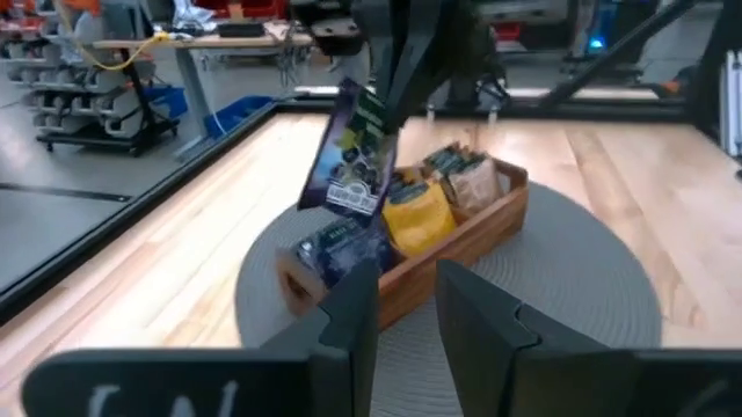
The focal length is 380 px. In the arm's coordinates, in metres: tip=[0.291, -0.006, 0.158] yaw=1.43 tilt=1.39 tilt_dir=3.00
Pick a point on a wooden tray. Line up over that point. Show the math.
Wooden tray: at (464, 238)
Spot straight below the gripper: below the image
Error right in the image ≈ 0.062 m
Error up in the image ≈ 0.181 m
Image right, in the arm's axes = (cos(yaw), sin(yaw)) = (cos(1.43), sin(1.43)) = (0.140, 0.990)
Image up, in the arm's axes = (-sin(yaw), cos(yaw)) = (-0.990, 0.140)
Move = error right × image right + error up × image up = 0.062 × (0.140, 0.990) + 0.181 × (-0.990, 0.140) = (-0.171, 0.087) m
Target = tip + move = (0.291, -0.006) + (-0.171, 0.087) = (0.120, 0.081) m
Length of the move = √((-0.171)² + 0.087²) = 0.192 m
Lined up before the move (within 0.02 m)? 0.192 ≥ 0.02, so no
